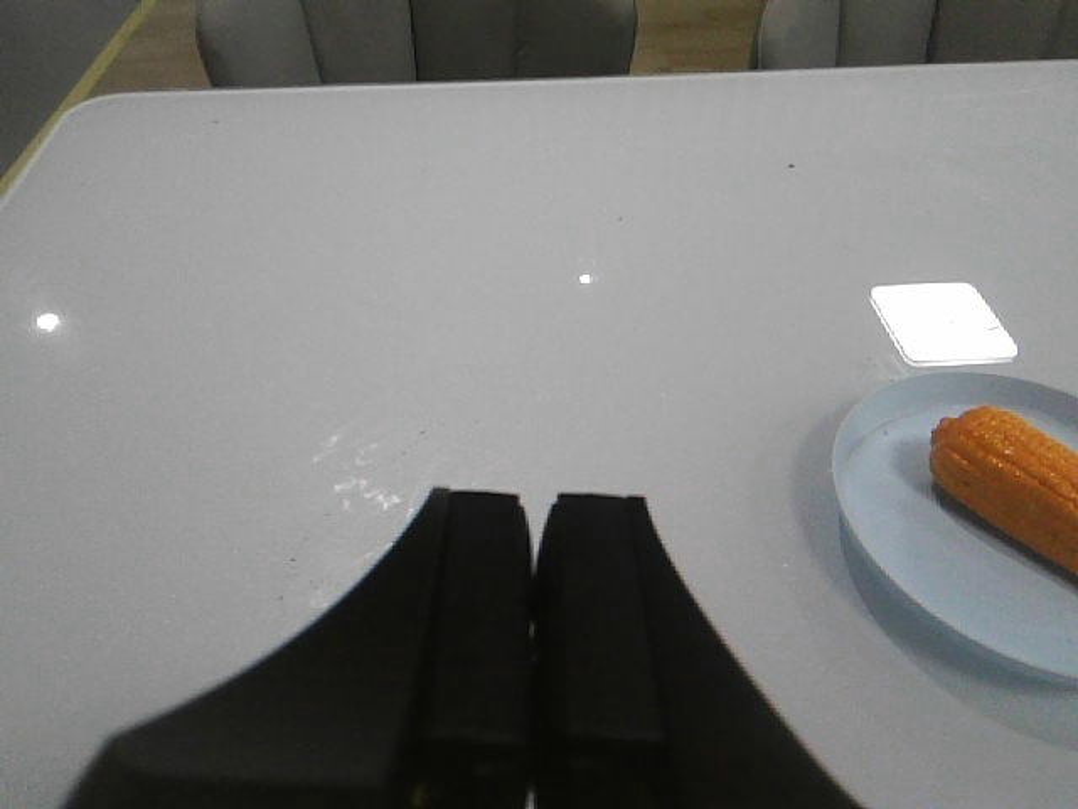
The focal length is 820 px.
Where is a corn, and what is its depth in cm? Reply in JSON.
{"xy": [994, 462], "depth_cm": 40.0}
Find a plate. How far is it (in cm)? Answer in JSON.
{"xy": [986, 589], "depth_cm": 38.5}
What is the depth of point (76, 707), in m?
0.349
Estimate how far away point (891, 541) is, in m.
0.405
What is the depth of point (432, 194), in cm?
65.3
